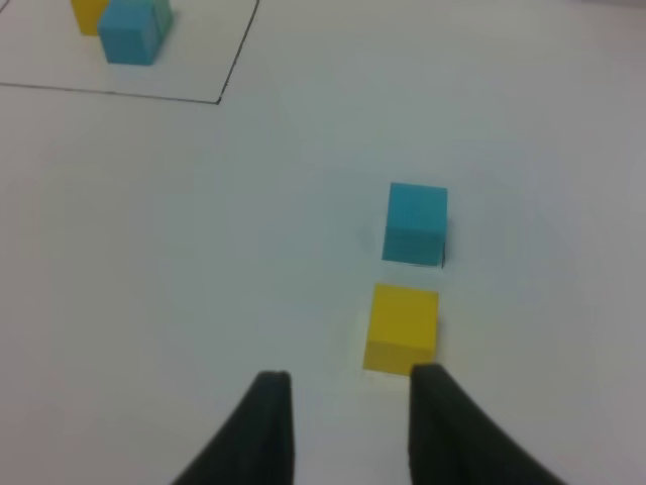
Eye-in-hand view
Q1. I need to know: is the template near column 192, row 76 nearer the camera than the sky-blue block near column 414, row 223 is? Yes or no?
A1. No

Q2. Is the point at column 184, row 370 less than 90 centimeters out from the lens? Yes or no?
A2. Yes

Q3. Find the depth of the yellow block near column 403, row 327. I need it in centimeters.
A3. 36.4 centimeters

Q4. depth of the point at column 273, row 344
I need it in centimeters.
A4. 39.9 centimeters

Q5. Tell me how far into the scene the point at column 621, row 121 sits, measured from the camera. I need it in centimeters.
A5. 53.0 centimeters

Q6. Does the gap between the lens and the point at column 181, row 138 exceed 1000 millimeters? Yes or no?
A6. No

